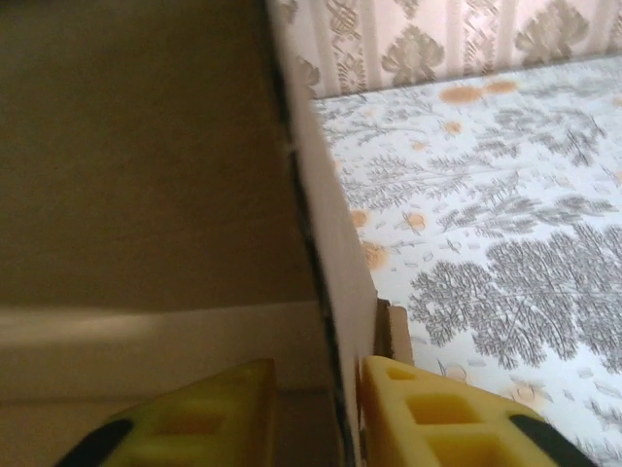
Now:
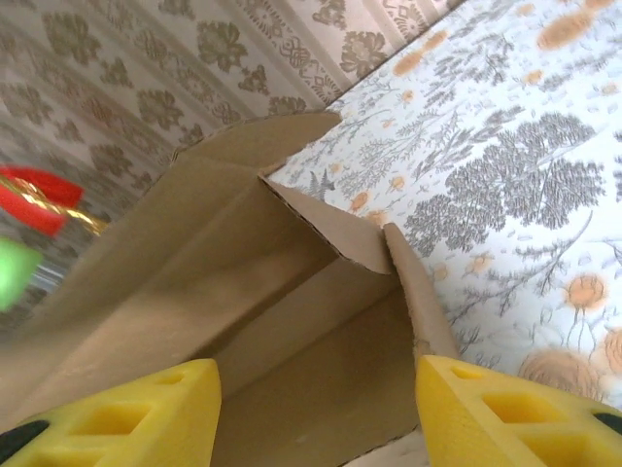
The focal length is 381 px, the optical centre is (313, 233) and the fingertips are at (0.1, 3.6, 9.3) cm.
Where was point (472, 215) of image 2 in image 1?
[523, 316]
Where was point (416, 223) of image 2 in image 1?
[432, 288]
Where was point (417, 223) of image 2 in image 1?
[433, 289]
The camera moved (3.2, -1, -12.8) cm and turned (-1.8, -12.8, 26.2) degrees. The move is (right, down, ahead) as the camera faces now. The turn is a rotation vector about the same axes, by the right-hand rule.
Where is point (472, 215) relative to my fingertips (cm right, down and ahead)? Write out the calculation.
Match in image 1: (523, 316)
Lens distortion: small
Corrected for the turn = (523, 316) rotated by (1.8, 12.8, -26.2) degrees = (665, 177)
Parallax in x = 665 - 472 = 193 px
Pixels from centre = 665 - 313 = 352 px
Depth = (focal length * move right - pixels from centre * move ahead) / parallax = (381 * 3.2 - 352 * (-12.8)) / 193 = (1219.2 - (-4505.6)) / 193 = 5724.8 / 193 = 29.7 cm
Right of the camera = (x - centre x) * depth / focal length = (472 - 313) * 29.7 / 381 = 12.4 cm
Down from the camera = (y - centre y) * depth / focal length = (215 - 233) * 29.7 / 381 = -1.4 cm
From the fingertips = (right, down, depth) - fingertips = (12.4, -1.4, 29.7) - (0.1, 3.6, 9.3) = (12.3, -5.0, 20.4) cm
Would the fingertips close on that exact spot? no
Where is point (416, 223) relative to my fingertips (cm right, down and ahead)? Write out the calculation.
Match in image 1: (432, 288)
Lens distortion: small
Corrected for the turn = (432, 288) rotated by (1.8, 12.8, -26.2) degrees = (542, 197)
Parallax in x = 542 - 416 = 126 px
Pixels from centre = 542 - 313 = 229 px
Depth = (focal length * move right - pixels from centre * move ahead) / parallax = (381 * 3.2 - 229 * (-12.8)) / 126 = (1219.2 - (-2931.2)) / 126 = 4150.4 / 126 = 32.9 cm
Right of the camera = (x - centre x) * depth / focal length = (416 - 313) * 32.9 / 381 = 8.9 cm
Down from the camera = (y - centre y) * depth / focal length = (223 - 233) * 32.9 / 381 = -0.9 cm
From the fingertips = (right, down, depth) - fingertips = (8.9, -0.9, 32.9) - (0.1, 3.6, 9.3) = (8.8, -4.5, 23.6) cm
Would the fingertips close on that exact spot? no
